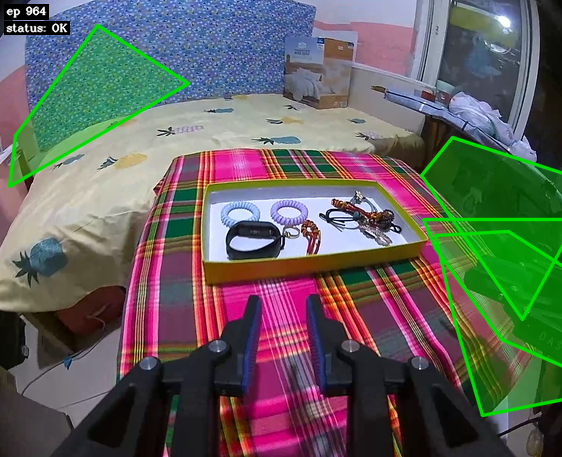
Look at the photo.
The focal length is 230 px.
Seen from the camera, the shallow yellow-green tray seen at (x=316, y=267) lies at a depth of 23.9 centimeters.
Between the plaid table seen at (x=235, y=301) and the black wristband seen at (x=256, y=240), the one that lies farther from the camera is the black wristband.
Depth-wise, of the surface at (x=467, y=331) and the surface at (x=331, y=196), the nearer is the surface at (x=467, y=331).
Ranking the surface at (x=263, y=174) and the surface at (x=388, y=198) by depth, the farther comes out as the surface at (x=263, y=174).
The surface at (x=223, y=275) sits 21.8 centimeters from the camera.
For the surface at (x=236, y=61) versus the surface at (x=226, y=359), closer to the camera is the surface at (x=226, y=359).
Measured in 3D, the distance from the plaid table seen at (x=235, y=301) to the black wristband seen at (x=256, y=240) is 8.8 centimeters.
